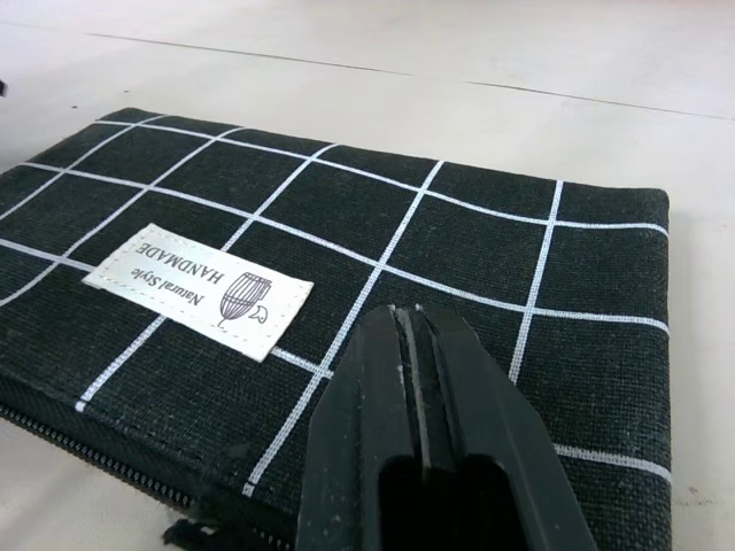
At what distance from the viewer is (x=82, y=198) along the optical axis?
15.9 cm

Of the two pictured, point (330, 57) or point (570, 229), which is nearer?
point (570, 229)

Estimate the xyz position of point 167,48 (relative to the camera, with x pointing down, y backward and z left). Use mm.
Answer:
(-160, -323, 138)

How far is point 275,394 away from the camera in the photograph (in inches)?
3.95

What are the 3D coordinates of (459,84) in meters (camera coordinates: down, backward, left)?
(-0.099, -0.239, -0.052)

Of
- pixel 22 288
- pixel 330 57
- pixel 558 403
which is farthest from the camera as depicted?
pixel 330 57

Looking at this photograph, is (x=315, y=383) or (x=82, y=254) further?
(x=82, y=254)

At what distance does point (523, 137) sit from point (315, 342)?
14.0cm

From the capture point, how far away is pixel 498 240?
133 millimetres

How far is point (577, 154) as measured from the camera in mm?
184

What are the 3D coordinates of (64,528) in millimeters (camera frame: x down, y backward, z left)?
(57, -100, 66)

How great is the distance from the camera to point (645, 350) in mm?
100

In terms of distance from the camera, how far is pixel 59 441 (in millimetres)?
108

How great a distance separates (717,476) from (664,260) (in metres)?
0.06

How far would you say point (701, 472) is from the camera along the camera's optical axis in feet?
0.32

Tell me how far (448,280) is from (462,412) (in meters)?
0.06

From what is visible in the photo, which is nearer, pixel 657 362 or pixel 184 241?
pixel 657 362

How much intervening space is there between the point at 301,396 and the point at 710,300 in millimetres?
121

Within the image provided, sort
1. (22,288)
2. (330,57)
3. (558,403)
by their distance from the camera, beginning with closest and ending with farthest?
(558,403)
(22,288)
(330,57)

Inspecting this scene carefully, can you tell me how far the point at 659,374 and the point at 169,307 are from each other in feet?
0.38

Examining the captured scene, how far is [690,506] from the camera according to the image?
0.310 ft

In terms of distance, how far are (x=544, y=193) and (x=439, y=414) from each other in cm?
10.6

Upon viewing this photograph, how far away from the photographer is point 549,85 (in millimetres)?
231
